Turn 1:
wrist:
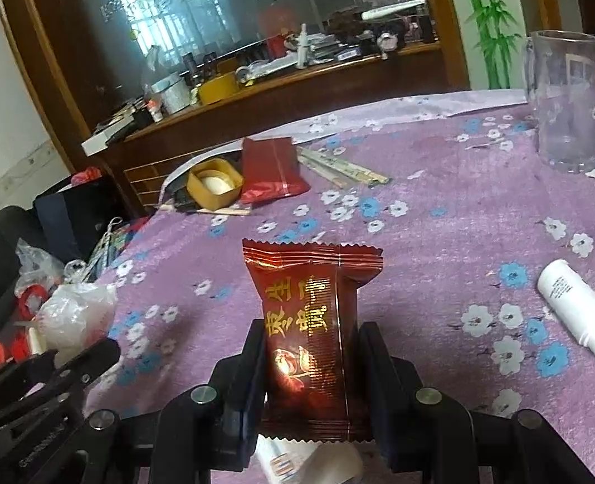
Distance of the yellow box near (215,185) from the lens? The yellow box near (215,185) sits about 45.7 centimetres away.
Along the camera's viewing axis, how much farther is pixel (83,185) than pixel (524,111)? Around 64.2 centimetres deeper.
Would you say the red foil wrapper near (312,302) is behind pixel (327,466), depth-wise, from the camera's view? no
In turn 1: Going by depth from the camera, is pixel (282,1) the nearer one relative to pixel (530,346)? no
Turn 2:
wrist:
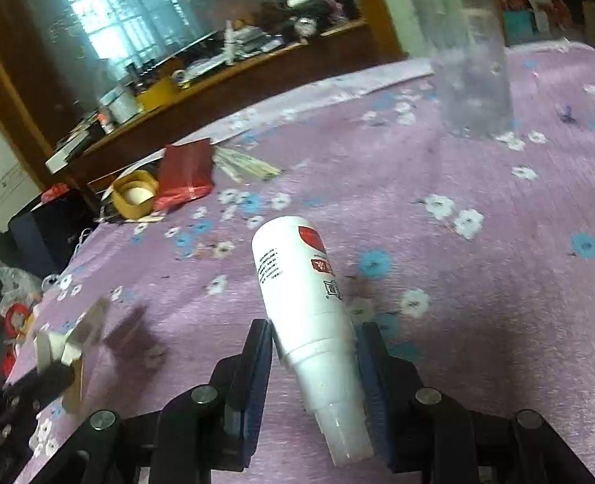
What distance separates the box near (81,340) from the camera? Estimated at 18.2 centimetres.
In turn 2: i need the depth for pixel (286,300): It's about 12.0 centimetres away.
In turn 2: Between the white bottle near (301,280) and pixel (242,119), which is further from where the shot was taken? Pixel (242,119), I'd say.
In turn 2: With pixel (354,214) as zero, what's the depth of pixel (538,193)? -7.2 centimetres, approximately.
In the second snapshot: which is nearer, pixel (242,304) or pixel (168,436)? Pixel (168,436) is the nearer one.
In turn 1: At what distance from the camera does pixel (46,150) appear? Around 131.0 centimetres.
